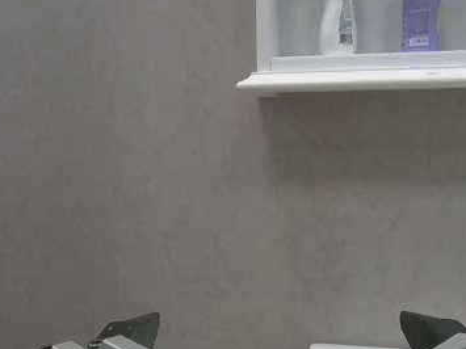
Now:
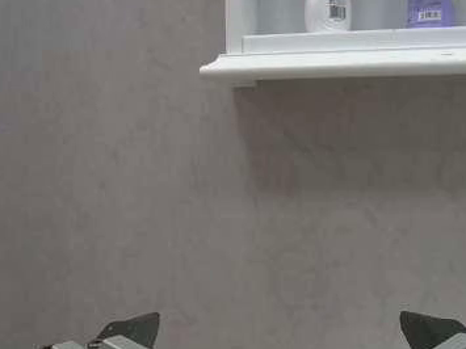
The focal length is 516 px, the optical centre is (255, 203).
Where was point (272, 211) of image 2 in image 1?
[291, 200]
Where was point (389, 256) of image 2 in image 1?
[388, 237]
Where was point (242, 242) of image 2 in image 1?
[265, 226]
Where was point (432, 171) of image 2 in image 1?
[423, 166]
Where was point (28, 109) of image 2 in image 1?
[84, 115]
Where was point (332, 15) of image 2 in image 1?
[342, 41]
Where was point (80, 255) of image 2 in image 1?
[127, 238]
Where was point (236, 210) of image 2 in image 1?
[261, 199]
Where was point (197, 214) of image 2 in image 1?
[228, 203]
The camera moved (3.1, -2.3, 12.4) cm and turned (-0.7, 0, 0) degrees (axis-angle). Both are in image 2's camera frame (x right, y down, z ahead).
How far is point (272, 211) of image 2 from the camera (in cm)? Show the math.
In image 1: (291, 200)
Lens distortion: small
Without the rotation = (291, 200) rotated by (0.7, 0, 0) degrees = (291, 194)
Parallax in x = 291 - 272 = 19 px
Pixels from centre = 291 - 255 = 36 px
Depth = (focal length * move right - pixels from centre * move ahead) / parallax = (516 * 3.1 - 36 * 12.4) / 19 = (1599.6 - 446.4) / 19 = 1153.2 / 19 = 60.7 cm
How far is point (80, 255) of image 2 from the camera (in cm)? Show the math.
In image 1: (127, 238)
Lens distortion: small
Without the rotation = (127, 238) rotated by (0.7, 0, 0) degrees = (127, 232)
Parallax in x = 127 - 80 = 47 px
Pixels from centre = 127 - 255 = -128 px
Depth = (focal length * move right - pixels from centre * move ahead) / parallax = (516 * 3.1 - (-128) * 12.4) / 47 = (1599.6 - (-1587.2)) / 47 = 3186.8 / 47 = 67.8 cm
